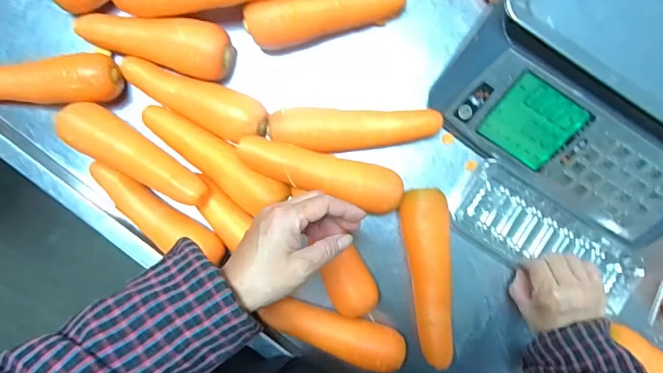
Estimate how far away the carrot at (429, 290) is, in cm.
51.0
